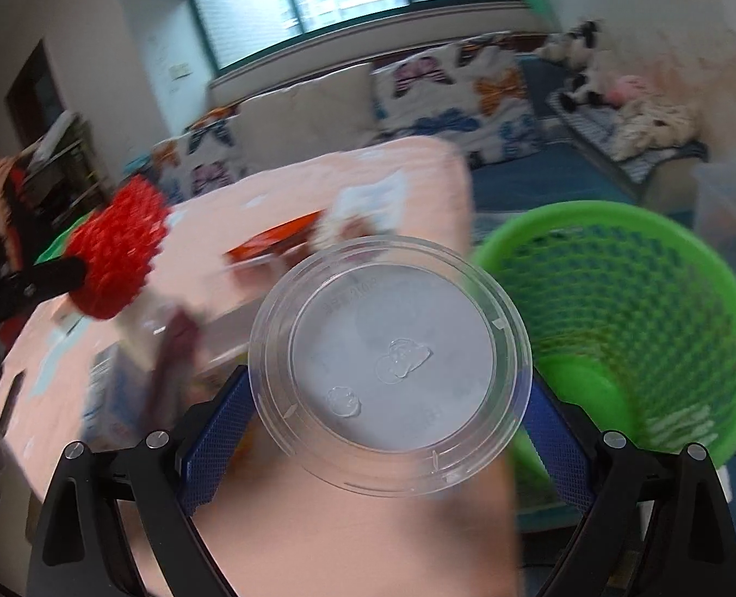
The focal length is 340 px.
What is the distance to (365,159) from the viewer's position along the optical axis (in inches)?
20.47

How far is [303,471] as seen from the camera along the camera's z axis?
0.19 metres

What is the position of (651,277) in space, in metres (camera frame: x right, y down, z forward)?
(0.291, -0.016, 0.253)

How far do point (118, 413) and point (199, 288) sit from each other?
214 mm

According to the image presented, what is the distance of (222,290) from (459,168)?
0.35 metres

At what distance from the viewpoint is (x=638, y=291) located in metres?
0.28

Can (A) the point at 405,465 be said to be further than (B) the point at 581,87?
No

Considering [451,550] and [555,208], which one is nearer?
[451,550]

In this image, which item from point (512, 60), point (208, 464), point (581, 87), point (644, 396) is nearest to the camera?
point (208, 464)

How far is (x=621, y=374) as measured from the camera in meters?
0.33

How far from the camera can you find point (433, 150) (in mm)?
471

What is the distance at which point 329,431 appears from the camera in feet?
0.31

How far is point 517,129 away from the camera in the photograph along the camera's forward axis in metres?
0.99

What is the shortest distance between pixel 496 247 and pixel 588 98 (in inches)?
40.62

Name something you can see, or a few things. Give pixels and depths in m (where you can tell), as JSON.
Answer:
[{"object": "milk carton", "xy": [106, 388]}, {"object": "clear plastic container", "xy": [391, 361]}, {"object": "green basket", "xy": [655, 318], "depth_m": 0.263}]

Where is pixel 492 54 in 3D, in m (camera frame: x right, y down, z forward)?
(0.426, -0.848, 0.877)

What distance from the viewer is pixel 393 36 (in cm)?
144.7

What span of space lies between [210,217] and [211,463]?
1.871 ft
